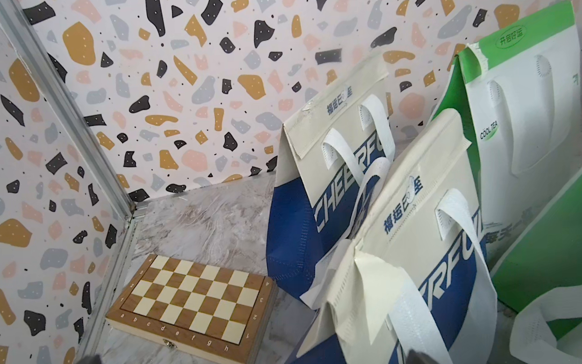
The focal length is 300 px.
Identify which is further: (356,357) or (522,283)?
(522,283)

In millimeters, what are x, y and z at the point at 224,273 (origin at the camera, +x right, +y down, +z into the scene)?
(-104, 133, 449)

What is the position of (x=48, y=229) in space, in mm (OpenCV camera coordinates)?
(-414, 76, 464)

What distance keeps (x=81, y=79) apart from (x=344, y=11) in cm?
50.7

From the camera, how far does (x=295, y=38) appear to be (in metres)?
0.592

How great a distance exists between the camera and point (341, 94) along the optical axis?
1.101ft

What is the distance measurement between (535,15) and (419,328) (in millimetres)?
385

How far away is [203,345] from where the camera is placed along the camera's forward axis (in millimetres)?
368

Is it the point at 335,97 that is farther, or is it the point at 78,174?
the point at 78,174

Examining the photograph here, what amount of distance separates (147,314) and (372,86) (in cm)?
41.7

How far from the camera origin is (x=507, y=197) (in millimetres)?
388

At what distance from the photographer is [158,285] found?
44.7 cm

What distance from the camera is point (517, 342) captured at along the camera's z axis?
0.234 metres

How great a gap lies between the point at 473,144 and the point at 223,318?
35.9cm

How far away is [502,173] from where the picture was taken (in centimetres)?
37.5

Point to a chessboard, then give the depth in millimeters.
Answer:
(193, 300), 420 millimeters

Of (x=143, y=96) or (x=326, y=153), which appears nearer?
(x=326, y=153)

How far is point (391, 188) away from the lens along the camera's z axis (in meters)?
0.189
